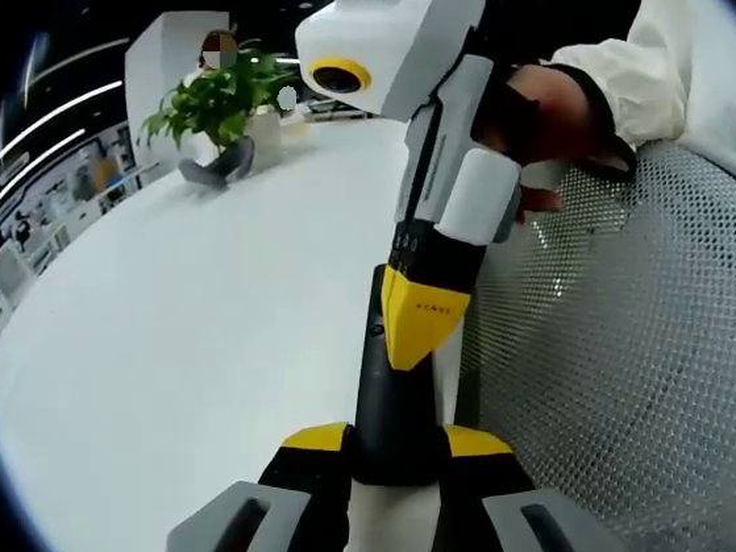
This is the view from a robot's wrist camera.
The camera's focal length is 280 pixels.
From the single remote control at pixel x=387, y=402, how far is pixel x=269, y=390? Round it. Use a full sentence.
Measured point to point, the single remote control at pixel x=387, y=402 and pixel x=269, y=390 are 7 cm apart.

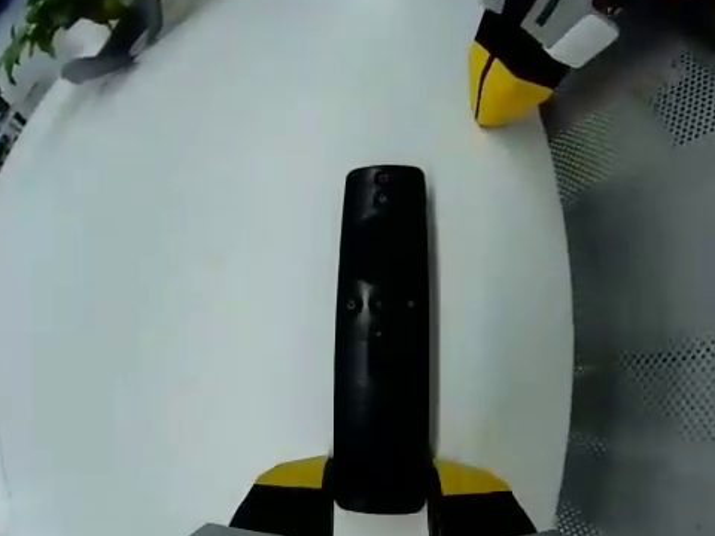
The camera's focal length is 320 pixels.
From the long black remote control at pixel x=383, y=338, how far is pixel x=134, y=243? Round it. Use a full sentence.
Measured point to point, the long black remote control at pixel x=383, y=338 and pixel x=134, y=243 are 17 cm apart.

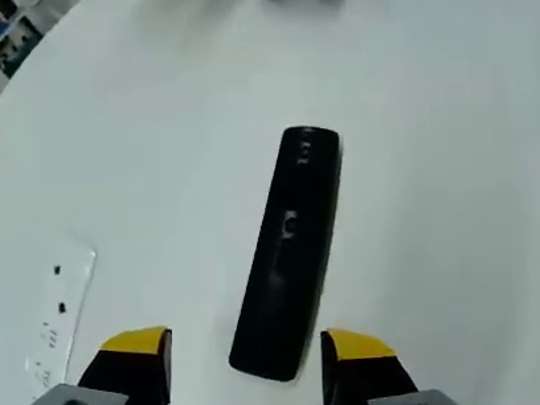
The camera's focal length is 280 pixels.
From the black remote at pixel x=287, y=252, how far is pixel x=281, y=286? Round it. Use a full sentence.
Measured point to point, the black remote at pixel x=287, y=252 and pixel x=281, y=286 are 2 cm apart.

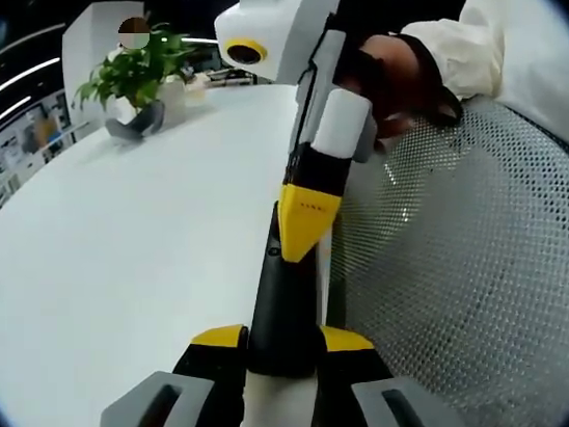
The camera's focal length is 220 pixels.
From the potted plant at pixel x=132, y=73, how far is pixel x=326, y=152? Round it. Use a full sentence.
Measured point to point, the potted plant at pixel x=132, y=73 and pixel x=326, y=152 are 60 cm apart.

